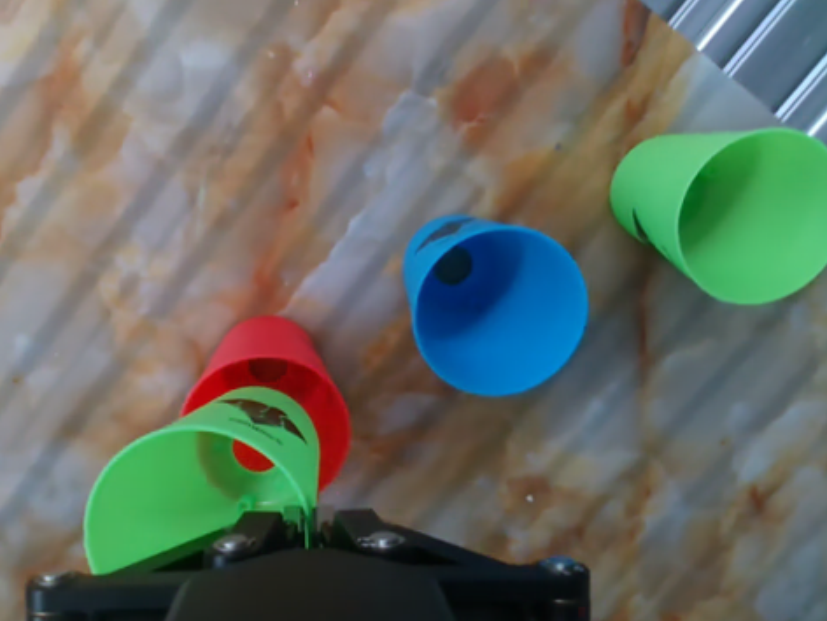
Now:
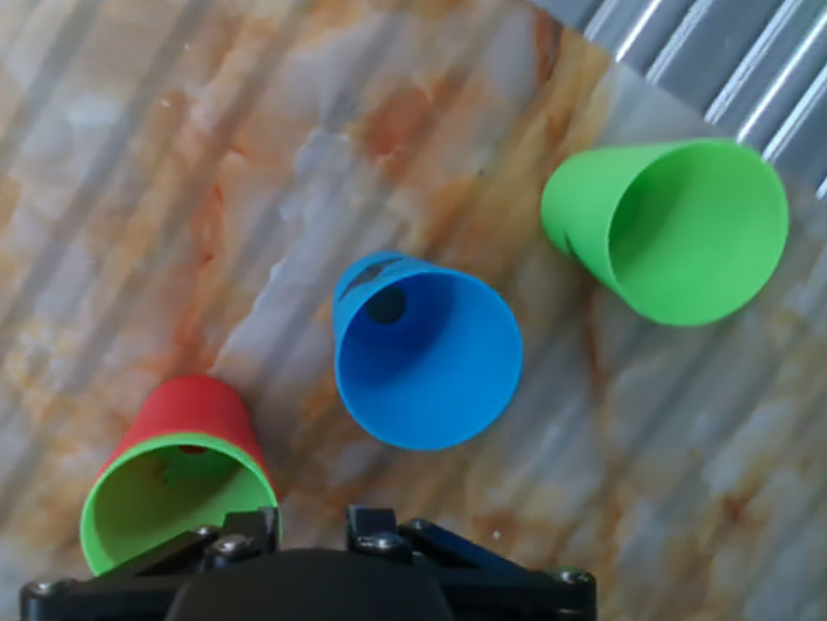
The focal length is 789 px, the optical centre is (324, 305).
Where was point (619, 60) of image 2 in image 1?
[699, 51]
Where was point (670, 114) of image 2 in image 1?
[743, 107]
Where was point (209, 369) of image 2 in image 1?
[282, 309]
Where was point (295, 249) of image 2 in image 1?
[374, 204]
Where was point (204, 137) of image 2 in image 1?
[302, 90]
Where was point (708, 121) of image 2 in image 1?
[779, 118]
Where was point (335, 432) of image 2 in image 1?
[390, 382]
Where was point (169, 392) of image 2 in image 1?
[246, 323]
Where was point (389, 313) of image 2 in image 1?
[454, 274]
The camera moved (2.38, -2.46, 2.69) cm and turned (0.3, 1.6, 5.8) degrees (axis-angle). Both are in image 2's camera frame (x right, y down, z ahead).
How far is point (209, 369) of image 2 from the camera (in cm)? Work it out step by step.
In image 1: (282, 309)
Lens distortion: small
With the camera's turn undone = (282, 309) rotated by (-0.3, -1.6, -5.8) degrees = (261, 318)
Parallax in x = 261 − 209 = 52 px
Pixels from centre = 261 − 324 = -63 px
Depth = (focal length × move right − pixels from centre × move ahead) / parallax = (789 × 2.38 − (-63) × 2.69) / 52 = (1877.82 − (-169.47)) / 52 = 2047.29 / 52 = 39.4 cm
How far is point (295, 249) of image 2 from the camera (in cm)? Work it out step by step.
In image 1: (374, 204)
Lens distortion: small
With the camera's turn undone = (374, 204) rotated by (-0.3, -1.6, -5.8) degrees = (342, 205)
Parallax in x = 342 − 295 = 47 px
Pixels from centre = 342 − 324 = 18 px
Depth = (focal length × move right − pixels from centre × move ahead) / parallax = (789 × 2.38 − 18 × 2.69) / 47 = (1877.82 − 48.42) / 47 = 1829.4 / 47 = 38.9 cm
